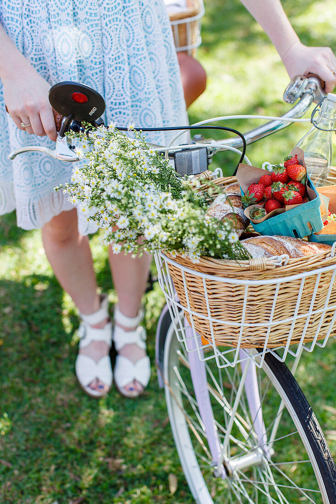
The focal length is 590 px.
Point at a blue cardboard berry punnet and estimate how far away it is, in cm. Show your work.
Location: (288, 218)
Edges: (236, 176), (318, 230)
Apparent size = √((318 − 236)² + (230 − 176)²) = 98 px
True size ≈ 14.6 cm
Depth = focal length × true size ÷ apparent size = 590 × 14.6 ÷ 98 = 87.9 cm
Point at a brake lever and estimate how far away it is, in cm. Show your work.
Location: (54, 153)
Edges: (10, 152), (78, 155)
Apparent size = √((78 − 10)² + (155 − 152)²) = 68 px
True size ≈ 10.5 cm
Depth = focal length × true size ÷ apparent size = 590 × 10.5 ÷ 68 = 91.1 cm
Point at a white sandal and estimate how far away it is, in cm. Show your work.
Location: (88, 362)
Edges: (92, 397), (102, 296)
Apparent size = √((102 − 92)² + (397 − 296)²) = 101 px
True size ≈ 26.9 cm
Depth = focal length × true size ÷ apparent size = 590 × 26.9 ÷ 101 = 157.1 cm
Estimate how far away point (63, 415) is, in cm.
149.3
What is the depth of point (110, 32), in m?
1.05
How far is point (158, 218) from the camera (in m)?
0.76
